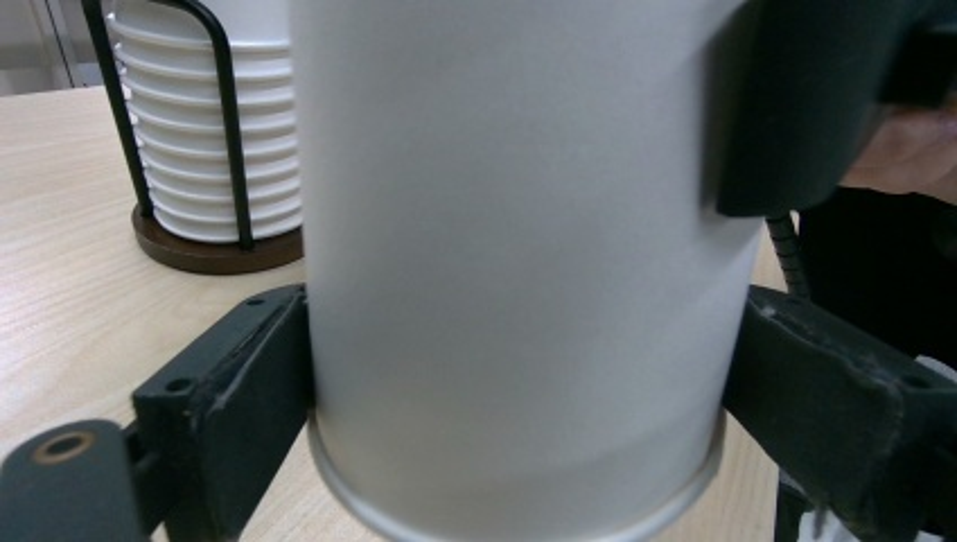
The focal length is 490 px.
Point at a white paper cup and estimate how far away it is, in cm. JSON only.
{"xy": [529, 265], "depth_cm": 5.5}
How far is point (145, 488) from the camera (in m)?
0.056
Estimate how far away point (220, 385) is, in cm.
6.5
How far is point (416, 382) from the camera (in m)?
0.064
